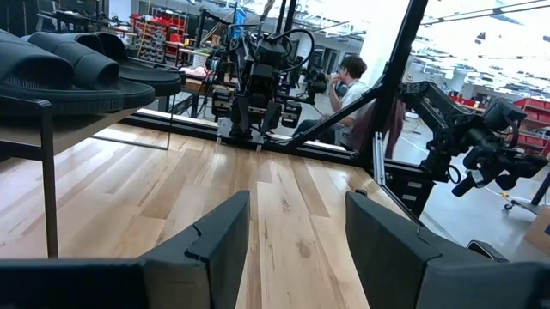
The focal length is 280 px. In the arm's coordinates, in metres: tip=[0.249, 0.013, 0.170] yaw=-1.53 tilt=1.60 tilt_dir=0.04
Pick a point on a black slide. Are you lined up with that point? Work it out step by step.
Black slide: pixel (37, 73)
Spot straight below the gripper: below the image
Gap right in the image ≈ -0.213 m
Gap up in the image ≈ 0.139 m
Image right, in the arm's axes = (cos(yaw), sin(yaw)) = (cos(-1.53), sin(-1.53)) = (0.041, -0.999)
Image up, in the arm's axes = (-sin(yaw), cos(yaw)) = (0.999, 0.041)
Move = gap right × image right + gap up × image up = -0.213 × (0.041, -0.999) + 0.139 × (0.999, 0.041) = (0.130, 0.218) m
New position = tip + move = (0.249, 0.013) + (0.130, 0.218) = (0.379, 0.231) m
Length of the move = √(0.130² + 0.218²) = 0.254 m
Lined up (within 0.02 m)? 0.254 ≥ 0.02, so no
